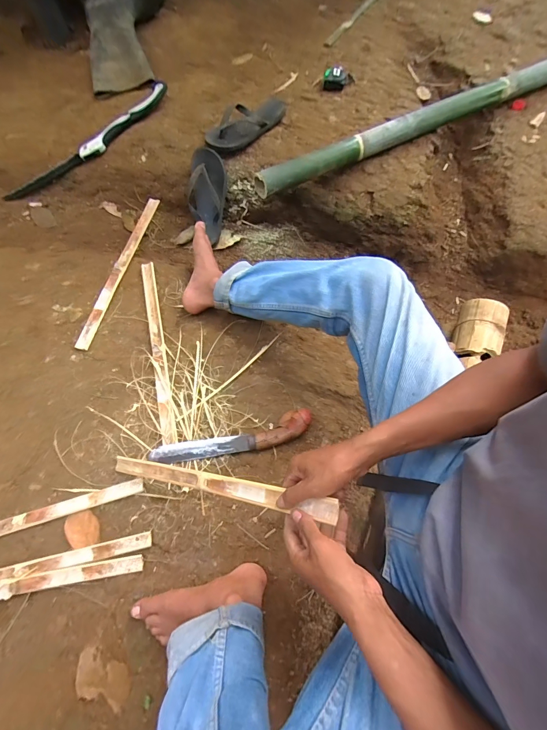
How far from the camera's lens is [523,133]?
3.285 ft

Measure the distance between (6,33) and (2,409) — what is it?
4.985ft

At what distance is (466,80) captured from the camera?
1.142m

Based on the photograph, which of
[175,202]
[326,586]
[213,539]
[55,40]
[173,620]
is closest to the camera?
[326,586]

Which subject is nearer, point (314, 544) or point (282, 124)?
point (314, 544)

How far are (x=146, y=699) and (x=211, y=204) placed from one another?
110.4cm

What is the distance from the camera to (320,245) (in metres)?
1.008

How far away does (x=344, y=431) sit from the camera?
72.8 cm

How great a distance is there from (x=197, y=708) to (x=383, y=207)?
3.503ft

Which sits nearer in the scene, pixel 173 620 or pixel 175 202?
pixel 173 620

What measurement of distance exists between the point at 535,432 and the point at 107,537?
2.333ft

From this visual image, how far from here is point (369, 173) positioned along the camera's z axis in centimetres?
92.7

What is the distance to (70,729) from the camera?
1.784 feet

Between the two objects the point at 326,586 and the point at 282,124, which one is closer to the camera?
the point at 326,586

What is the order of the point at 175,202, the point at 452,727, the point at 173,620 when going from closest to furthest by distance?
the point at 452,727, the point at 173,620, the point at 175,202

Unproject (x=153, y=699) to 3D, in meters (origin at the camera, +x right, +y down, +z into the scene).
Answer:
(-0.201, 0.559, 0.552)

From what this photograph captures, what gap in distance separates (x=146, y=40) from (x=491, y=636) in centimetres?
172.1

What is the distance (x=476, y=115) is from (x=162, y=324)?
118.7 cm

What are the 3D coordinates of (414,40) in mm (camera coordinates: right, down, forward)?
(558, -1283, 1305)

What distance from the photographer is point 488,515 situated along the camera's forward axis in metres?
0.292

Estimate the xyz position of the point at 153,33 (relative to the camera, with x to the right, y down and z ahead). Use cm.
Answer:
(-42.3, -117.0, 116.3)

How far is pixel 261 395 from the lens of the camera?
0.742 metres

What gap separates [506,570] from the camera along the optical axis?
0.256 metres
